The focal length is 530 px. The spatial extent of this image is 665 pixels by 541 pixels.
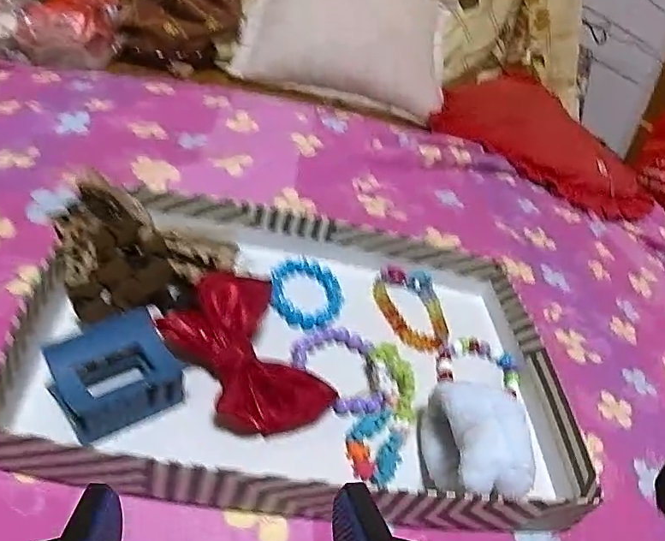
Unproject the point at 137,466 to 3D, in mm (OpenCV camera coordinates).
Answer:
(-81, 82, 198)

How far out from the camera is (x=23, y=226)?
356mm

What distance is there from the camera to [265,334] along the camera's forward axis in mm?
333

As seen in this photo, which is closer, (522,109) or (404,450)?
(404,450)

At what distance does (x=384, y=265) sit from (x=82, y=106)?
0.427m

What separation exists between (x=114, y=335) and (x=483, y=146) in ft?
2.361

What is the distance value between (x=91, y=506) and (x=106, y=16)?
3.197 ft

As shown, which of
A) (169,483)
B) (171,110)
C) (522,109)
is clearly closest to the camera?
(169,483)

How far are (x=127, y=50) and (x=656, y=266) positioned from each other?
0.964 metres

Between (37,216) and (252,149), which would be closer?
(37,216)

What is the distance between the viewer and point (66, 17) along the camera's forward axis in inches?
30.60

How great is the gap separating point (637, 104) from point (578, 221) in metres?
0.854

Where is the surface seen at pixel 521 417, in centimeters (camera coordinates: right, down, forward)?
(10.5, 7.4, 26.6)

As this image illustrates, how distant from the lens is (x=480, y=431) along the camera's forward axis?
24.8 centimetres

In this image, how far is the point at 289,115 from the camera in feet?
2.225

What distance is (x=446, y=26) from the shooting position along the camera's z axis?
107.8 cm

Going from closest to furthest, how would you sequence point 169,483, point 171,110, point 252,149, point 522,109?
point 169,483 < point 252,149 < point 171,110 < point 522,109

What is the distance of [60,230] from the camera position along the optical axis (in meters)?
0.293

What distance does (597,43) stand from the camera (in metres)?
1.169

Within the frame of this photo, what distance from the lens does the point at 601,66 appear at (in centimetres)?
121.3

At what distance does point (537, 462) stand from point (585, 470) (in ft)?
0.135

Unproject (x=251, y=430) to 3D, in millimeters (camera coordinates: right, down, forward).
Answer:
(-42, 85, 269)

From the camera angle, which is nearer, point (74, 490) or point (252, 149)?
point (74, 490)
